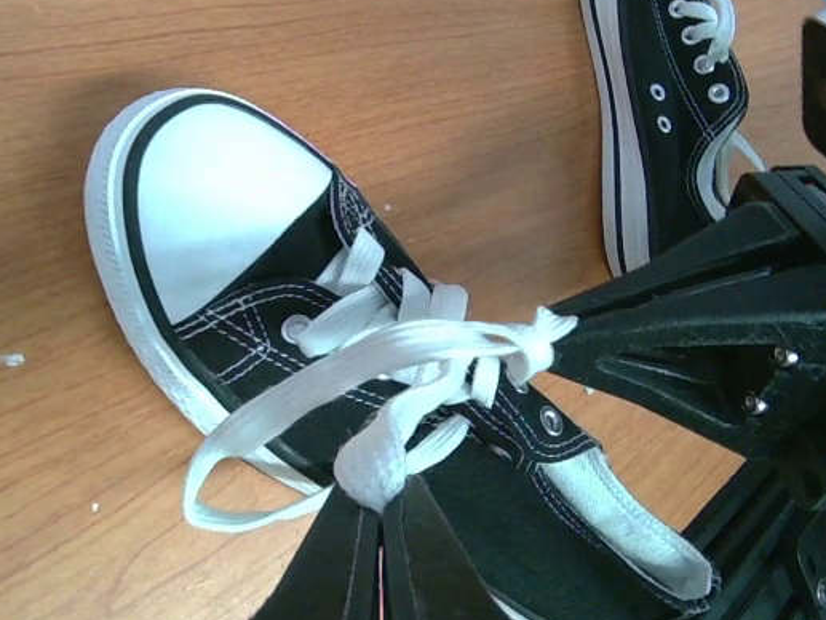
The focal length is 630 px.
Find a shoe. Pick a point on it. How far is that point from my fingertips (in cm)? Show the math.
Where the fingertips would meet: at (382, 511), depth ≈ 9.5 cm
Shoe: at (272, 306), depth ≈ 18.2 cm
Ahead = object depth - fingertip depth = 18.2 - 9.5 = 8.7 cm
Right of the fingertips ≈ -3.1 cm
Down from the fingertips ≈ -2.9 cm
Distance = √(ahead² + right² + down²) = √(8.7² + (-3.1)² + (-2.9)²) = 9.7 cm
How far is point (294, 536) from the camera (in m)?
0.21
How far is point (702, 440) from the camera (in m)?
0.34
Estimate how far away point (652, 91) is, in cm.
31.2
